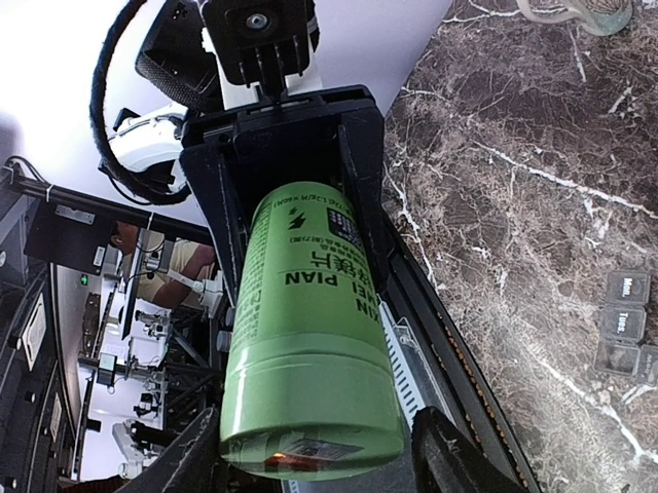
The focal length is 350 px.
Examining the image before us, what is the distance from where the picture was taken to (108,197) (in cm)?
68.6

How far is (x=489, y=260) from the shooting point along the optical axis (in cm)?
37.0

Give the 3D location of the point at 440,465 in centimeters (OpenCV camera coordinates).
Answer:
(2.9, 5.2, 7.0)

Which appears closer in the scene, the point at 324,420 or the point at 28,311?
the point at 324,420

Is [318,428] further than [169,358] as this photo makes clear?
No

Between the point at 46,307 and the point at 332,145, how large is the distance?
6033 mm

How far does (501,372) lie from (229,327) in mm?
685

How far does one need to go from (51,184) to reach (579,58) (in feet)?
3.16

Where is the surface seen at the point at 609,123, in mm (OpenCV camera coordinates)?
(291, -124, 255)

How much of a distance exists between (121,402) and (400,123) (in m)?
3.60

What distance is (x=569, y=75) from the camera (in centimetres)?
30.3

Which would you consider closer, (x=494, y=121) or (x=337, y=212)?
(x=337, y=212)

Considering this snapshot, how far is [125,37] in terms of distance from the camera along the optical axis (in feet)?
1.64

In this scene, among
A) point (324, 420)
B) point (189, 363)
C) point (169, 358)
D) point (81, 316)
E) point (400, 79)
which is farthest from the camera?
point (81, 316)

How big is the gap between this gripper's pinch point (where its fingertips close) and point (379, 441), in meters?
0.03

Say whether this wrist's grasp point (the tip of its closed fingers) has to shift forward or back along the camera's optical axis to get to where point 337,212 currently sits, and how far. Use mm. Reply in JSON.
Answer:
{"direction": "forward", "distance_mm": 39}

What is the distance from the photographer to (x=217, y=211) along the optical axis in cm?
14.2

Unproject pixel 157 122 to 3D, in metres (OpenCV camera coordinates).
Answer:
(-0.169, -0.130, 0.327)

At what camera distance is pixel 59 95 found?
20.44 inches

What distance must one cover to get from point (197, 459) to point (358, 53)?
695mm

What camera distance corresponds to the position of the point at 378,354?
8.8 centimetres

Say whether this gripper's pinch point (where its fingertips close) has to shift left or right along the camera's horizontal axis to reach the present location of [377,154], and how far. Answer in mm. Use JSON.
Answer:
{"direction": "right", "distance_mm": 25}

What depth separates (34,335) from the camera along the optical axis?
3899 millimetres

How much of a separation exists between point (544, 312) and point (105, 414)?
3.67 meters

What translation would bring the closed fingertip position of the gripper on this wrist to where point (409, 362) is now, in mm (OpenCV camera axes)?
(119, 99, 344)

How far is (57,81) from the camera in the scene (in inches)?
19.77

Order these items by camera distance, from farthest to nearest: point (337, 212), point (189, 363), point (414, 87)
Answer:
point (189, 363), point (414, 87), point (337, 212)
